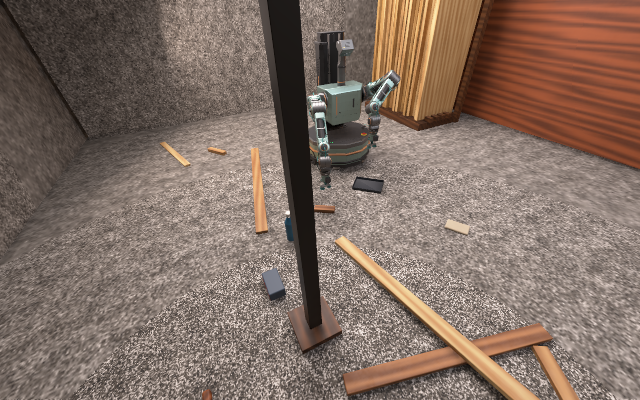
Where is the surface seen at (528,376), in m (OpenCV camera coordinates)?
(0.761, 0.644, 0.910)

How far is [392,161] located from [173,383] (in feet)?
6.72

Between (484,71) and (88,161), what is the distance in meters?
4.25

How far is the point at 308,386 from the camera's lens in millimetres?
913

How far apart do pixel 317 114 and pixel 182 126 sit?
2.45 m

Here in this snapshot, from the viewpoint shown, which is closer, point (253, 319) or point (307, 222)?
point (307, 222)

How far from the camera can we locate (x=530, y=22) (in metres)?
2.27

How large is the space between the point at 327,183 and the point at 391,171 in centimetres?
79.2

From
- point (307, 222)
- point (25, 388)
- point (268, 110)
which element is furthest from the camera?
point (268, 110)

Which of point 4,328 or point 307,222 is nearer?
point 307,222

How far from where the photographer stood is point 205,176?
2.15 metres

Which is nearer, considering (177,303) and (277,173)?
(177,303)

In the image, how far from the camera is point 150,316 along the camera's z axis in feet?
3.79

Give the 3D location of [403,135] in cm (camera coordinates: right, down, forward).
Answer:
(89.8, -69.3, 268.0)

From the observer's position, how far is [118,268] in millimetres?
1387

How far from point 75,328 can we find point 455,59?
136.49 inches

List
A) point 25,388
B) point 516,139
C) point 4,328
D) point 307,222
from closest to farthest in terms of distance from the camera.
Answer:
point 307,222
point 25,388
point 4,328
point 516,139

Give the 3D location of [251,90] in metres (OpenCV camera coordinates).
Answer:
(-0.938, -1.500, 3.414)

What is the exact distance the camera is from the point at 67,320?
3.788 feet

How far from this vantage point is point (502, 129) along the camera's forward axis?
2700 mm

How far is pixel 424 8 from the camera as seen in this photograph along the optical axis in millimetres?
2287

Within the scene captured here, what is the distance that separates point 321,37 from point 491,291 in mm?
1894

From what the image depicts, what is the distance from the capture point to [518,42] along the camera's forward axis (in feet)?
7.86
